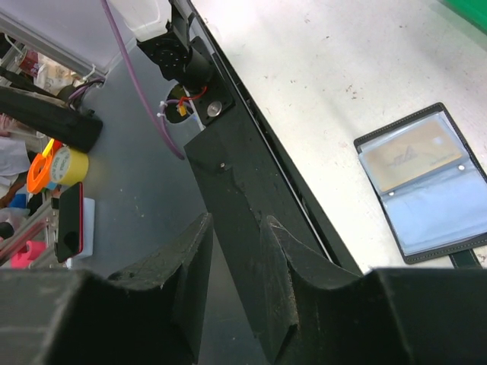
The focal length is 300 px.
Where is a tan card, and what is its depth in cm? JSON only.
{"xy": [423, 148], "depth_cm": 32.7}
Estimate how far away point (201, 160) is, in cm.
50.9
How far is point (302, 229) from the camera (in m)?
0.39
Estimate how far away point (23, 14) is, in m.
0.60
